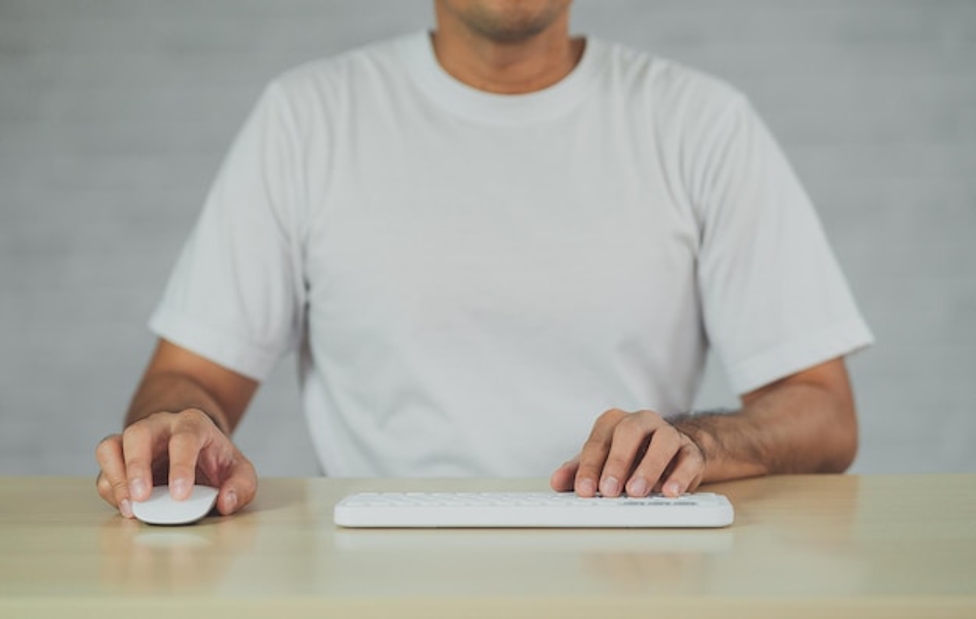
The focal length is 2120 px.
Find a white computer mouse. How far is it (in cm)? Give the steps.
Position in the image: (175, 507)
Edge pixels: (133, 512), (215, 501)
Size in the image = √((215 − 133)² + (512 − 501)²) = 83 px
Actual size ≈ 5.6 cm
Distance from the camera = focal length × actual size / size in the image = 2120 × 5.6 / 83 = 143.0 cm
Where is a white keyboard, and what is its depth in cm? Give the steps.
Position in the image: (530, 509)
Edge pixels: (337, 509), (733, 512)
Size in the image = √((733 − 337)² + (512 − 509)²) = 396 px
Actual size ≈ 26.0 cm
Distance from the camera = focal length × actual size / size in the image = 2120 × 26.0 / 396 = 139.2 cm
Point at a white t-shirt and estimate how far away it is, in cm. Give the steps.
Position in the image: (501, 258)
Edge pixels: (176, 270), (825, 251)
Size in the image = √((825 − 176)² + (270 − 251)²) = 649 px
Actual size ≈ 59.9 cm
Distance from the camera = focal length × actual size / size in the image = 2120 × 59.9 / 649 = 195.7 cm
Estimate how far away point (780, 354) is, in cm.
193.8
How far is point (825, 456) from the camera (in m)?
1.894
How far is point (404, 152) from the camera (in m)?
1.988
